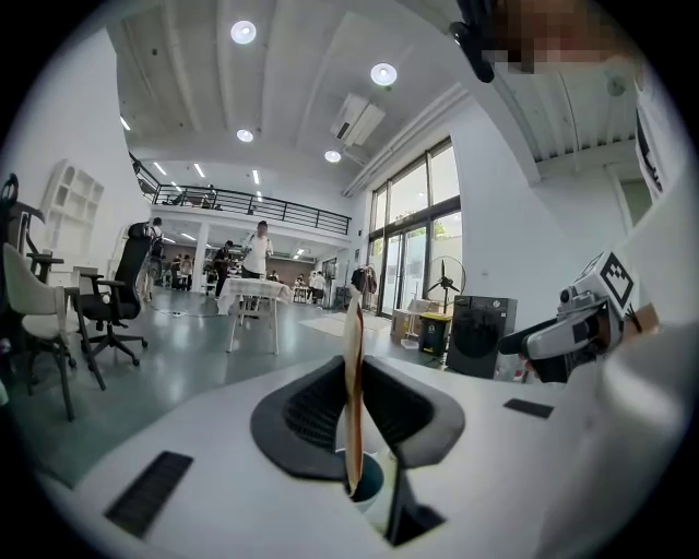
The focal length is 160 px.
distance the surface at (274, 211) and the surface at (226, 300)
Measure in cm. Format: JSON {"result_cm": 511.4}
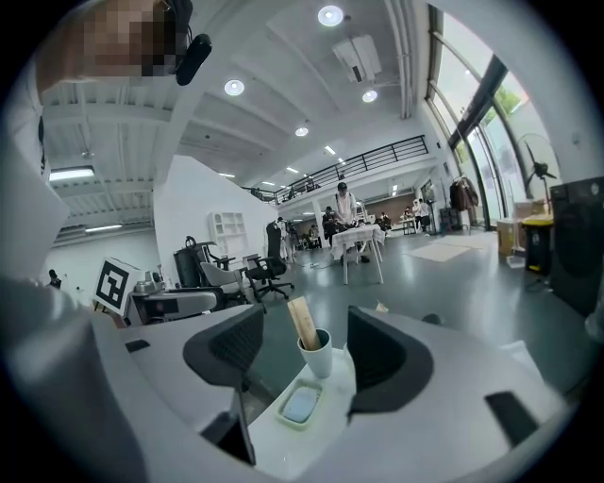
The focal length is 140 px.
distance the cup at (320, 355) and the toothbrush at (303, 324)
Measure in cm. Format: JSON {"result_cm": 8.1}
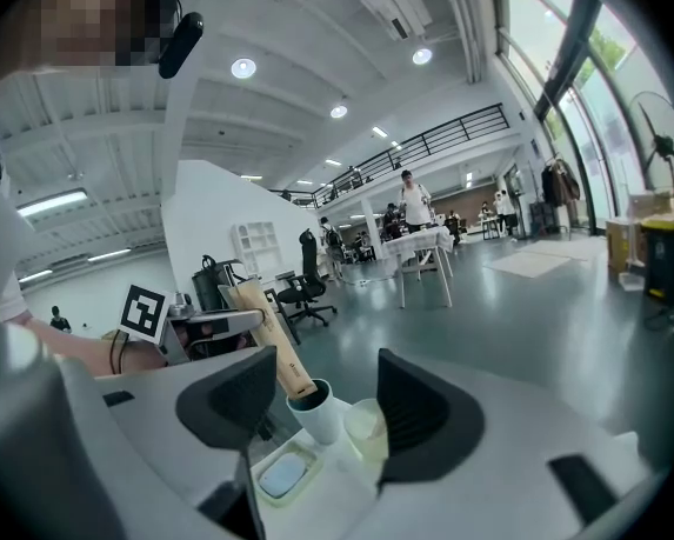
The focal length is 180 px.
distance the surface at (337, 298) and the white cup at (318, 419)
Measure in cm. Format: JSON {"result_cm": 278.0}
